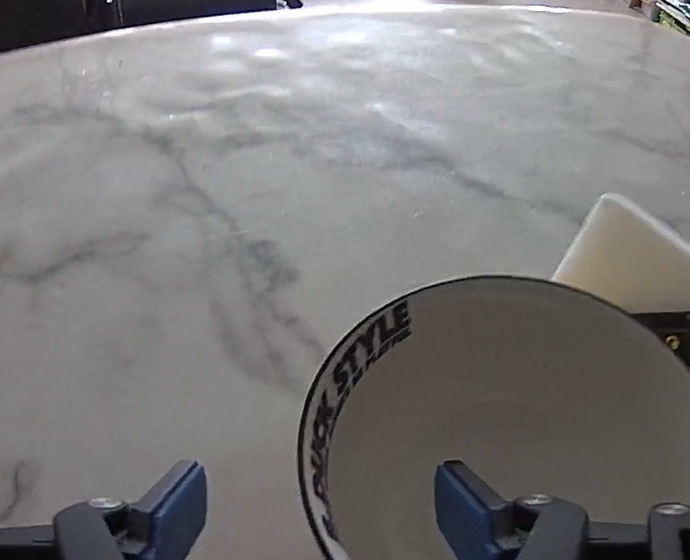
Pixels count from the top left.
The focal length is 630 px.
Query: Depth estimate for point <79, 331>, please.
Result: roughly 251 millimeters
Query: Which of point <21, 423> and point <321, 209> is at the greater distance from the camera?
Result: point <321, 209>
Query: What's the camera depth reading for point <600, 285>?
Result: roughly 211 millimeters
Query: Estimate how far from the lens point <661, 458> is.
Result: roughly 150 millimeters
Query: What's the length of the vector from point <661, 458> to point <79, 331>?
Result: roughly 228 millimeters
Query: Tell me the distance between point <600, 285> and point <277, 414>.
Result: roughly 128 millimeters
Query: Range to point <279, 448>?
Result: roughly 215 millimeters
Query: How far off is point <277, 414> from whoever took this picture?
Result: roughly 226 millimeters
